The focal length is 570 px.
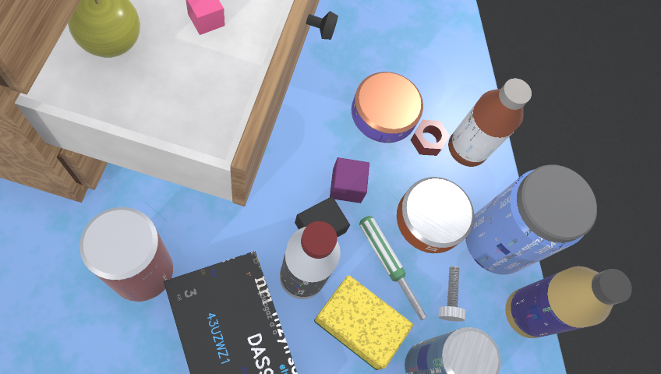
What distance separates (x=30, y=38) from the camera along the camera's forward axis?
1.339ft

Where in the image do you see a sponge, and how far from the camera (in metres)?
(364, 323), 0.584 metres

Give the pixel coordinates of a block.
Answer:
[206, 15]

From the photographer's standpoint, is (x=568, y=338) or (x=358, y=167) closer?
(x=358, y=167)

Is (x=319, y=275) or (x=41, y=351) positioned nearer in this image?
(x=319, y=275)

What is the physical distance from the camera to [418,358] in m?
0.56

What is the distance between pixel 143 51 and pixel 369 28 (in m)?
0.32

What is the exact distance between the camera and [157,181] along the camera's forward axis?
2.115 ft

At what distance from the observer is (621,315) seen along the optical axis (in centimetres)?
161.2

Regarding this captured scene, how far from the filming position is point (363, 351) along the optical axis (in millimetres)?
574

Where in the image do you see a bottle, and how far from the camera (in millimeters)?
(489, 123), 614 millimeters

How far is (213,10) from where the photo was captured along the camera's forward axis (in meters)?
0.56

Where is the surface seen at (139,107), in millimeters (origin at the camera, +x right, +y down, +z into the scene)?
(-185, -77, 547)

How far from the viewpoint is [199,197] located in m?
0.65

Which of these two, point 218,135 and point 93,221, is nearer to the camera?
point 93,221

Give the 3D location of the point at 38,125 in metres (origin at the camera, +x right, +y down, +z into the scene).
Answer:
(-0.252, -0.053, 0.488)

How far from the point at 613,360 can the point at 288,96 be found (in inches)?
52.45

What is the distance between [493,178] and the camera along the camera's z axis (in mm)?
707

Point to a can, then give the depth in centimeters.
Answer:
(387, 107), 68.1 centimeters

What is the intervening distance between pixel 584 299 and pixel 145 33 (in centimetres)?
49.8

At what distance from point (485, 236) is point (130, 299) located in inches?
14.97
